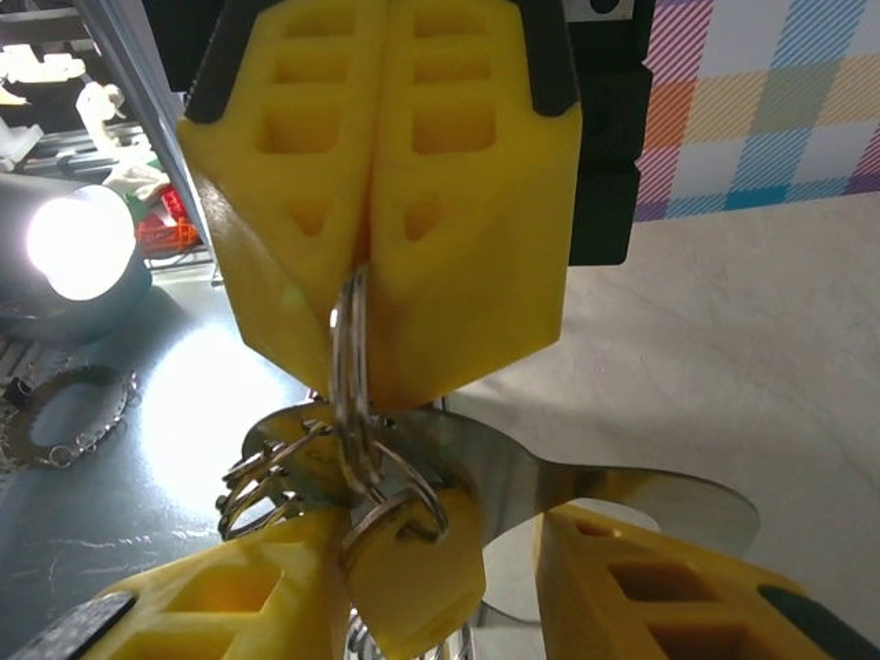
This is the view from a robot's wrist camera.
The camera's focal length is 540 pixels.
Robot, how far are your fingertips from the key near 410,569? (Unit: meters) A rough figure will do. Something like 0.01 m.
